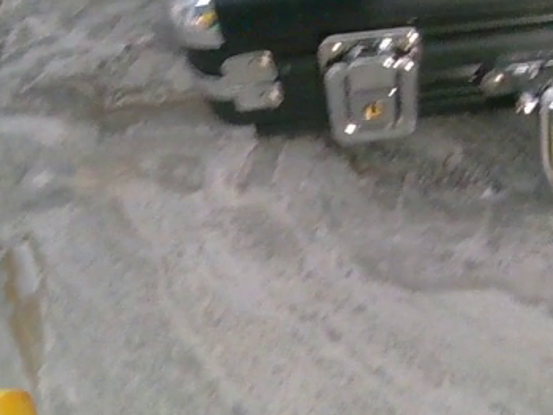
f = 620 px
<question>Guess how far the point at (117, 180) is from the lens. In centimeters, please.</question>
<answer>21.6 cm, roughly.</answer>
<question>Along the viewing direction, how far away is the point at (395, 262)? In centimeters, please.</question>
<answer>Close to 18.0 cm.</answer>
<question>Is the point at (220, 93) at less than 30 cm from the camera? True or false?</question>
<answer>true</answer>
